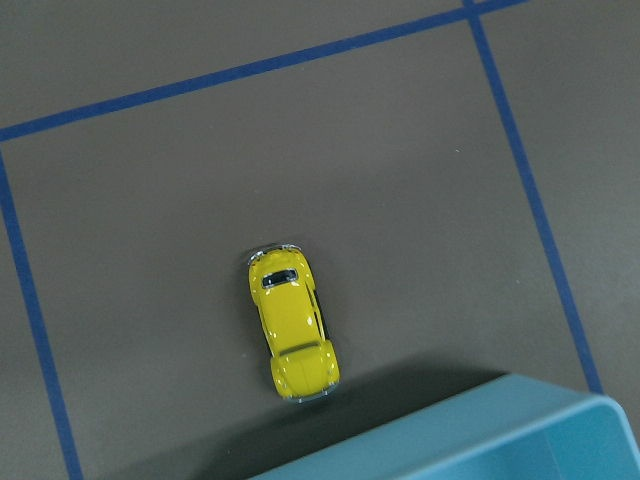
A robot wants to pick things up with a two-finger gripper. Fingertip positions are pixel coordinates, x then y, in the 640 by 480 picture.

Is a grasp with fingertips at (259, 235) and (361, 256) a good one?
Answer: No

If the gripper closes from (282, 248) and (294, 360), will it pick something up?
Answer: No

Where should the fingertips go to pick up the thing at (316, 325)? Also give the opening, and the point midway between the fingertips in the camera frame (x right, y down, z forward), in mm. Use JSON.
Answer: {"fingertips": [[250, 334], [337, 309]], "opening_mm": 65, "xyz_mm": [-19, 60, 331]}

